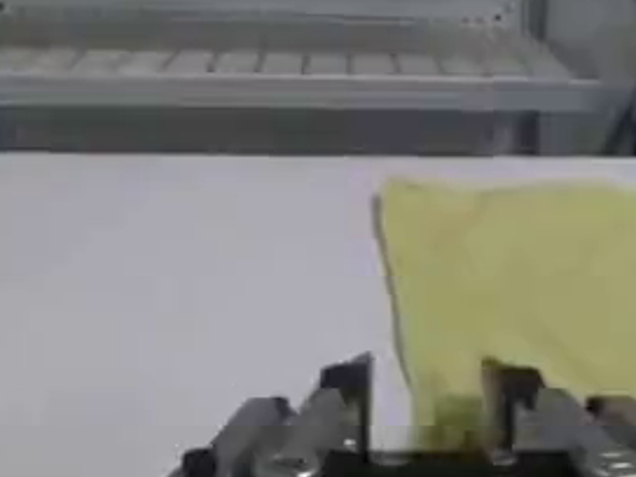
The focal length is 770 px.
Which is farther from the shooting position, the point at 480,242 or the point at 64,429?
the point at 480,242

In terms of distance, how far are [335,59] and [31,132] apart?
0.550m

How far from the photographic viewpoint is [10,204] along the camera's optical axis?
0.414m

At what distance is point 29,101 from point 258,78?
264mm

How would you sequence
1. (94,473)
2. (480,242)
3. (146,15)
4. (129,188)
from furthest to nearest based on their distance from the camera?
(146,15)
(129,188)
(480,242)
(94,473)

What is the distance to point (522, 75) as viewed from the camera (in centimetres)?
92.8

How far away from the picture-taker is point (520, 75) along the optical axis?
92.8cm

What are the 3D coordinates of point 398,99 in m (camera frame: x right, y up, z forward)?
(0.096, 0.165, 0.899)

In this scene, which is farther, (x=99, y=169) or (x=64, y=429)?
(x=99, y=169)

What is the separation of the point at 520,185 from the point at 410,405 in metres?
0.212

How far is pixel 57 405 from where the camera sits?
266 millimetres

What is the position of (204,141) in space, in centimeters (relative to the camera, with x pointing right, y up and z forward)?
(-18.2, 16.0, 127.3)

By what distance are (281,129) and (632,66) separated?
598 millimetres

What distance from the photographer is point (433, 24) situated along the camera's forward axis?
3.906ft

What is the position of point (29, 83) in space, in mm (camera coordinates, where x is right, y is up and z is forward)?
(-328, 179, 902)

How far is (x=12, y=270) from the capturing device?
349 millimetres

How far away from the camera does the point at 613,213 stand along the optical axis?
39.7 cm

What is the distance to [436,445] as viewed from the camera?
24.5 centimetres

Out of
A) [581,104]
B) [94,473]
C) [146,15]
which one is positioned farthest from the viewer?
[146,15]

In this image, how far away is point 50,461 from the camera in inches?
9.51

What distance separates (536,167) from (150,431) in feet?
1.006

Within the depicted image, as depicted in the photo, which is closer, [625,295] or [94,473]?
[94,473]

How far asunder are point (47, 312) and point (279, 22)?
0.935m
